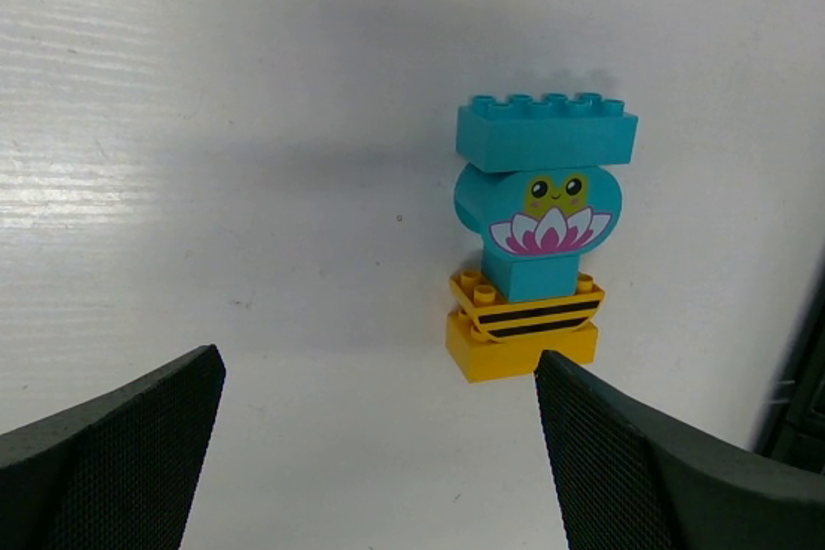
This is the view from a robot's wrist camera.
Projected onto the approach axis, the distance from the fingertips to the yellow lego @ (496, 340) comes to 6.3 cm.
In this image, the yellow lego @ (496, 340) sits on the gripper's right.
